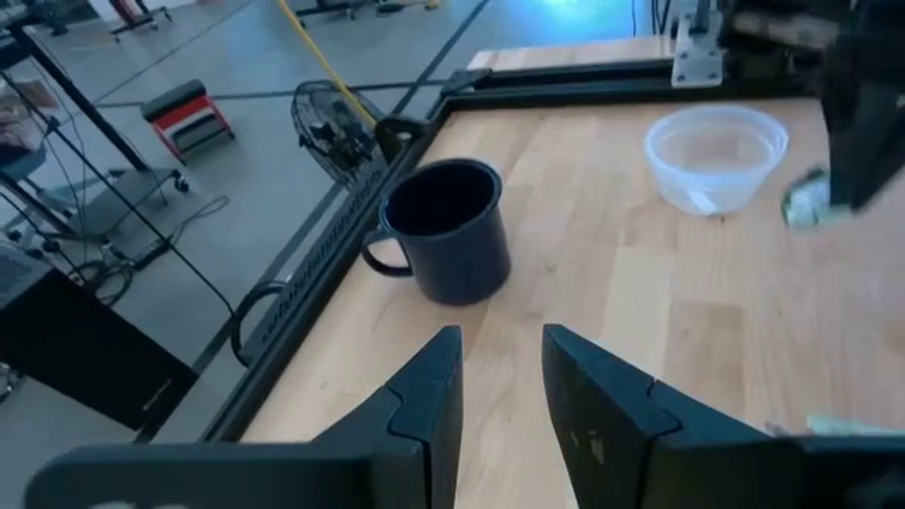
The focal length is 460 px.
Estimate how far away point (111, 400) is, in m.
1.348
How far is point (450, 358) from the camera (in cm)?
8.6
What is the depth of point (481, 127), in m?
0.590
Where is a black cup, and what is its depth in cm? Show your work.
Pixel: (441, 218)
Endpoints: (420, 288), (482, 163)
Span in the image = √((482 − 420)² + (288 − 163)²) = 140 px
True span ≈ 11.8 cm
Depth = focal length × true span / span in the image = 460 × 11.8 / 140 = 38.8 cm
